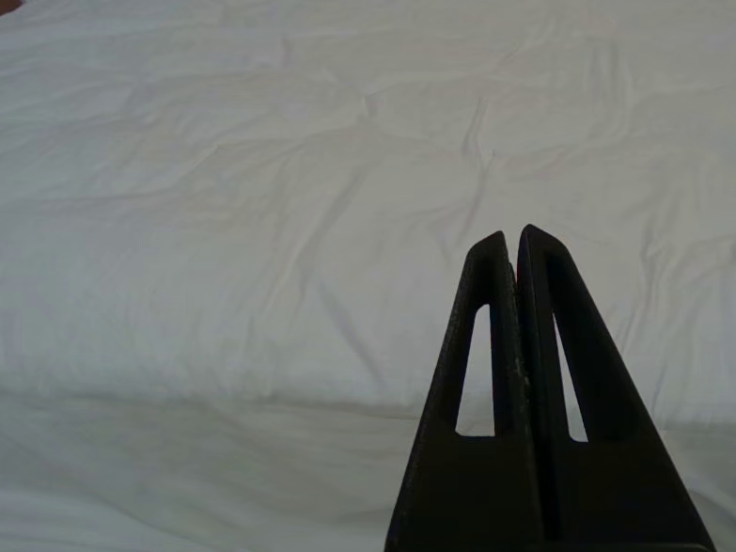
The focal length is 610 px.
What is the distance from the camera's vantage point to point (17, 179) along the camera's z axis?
26.07 inches

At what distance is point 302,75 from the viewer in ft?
2.579

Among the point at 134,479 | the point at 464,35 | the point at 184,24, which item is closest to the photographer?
the point at 134,479

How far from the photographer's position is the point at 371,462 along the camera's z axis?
1.583 feet

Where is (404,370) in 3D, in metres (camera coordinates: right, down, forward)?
(0.027, 0.068, 0.442)

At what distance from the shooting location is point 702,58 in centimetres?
72.3

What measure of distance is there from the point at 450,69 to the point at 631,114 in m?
0.237

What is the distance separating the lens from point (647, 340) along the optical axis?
16.61 inches

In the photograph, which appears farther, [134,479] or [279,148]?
[279,148]

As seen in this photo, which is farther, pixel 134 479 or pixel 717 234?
pixel 134 479

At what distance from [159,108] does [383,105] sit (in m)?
0.261

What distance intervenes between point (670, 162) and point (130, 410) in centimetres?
53.0

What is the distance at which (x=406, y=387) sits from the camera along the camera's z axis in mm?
439

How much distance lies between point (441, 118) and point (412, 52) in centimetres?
18.9

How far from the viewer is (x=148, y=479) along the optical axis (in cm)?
56.7

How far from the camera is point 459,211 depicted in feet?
1.770

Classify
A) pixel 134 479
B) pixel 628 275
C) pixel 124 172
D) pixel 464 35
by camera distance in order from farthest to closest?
pixel 464 35, pixel 124 172, pixel 134 479, pixel 628 275

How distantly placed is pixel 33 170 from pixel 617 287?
0.583 m

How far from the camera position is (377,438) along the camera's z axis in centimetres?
46.6

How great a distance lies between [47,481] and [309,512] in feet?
0.805

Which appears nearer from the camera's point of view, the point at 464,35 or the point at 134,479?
the point at 134,479

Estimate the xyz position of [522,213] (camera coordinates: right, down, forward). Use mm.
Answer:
(136, -55, 527)

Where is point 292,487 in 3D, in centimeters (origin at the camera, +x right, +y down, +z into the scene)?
(-6.2, 17.8, 52.7)
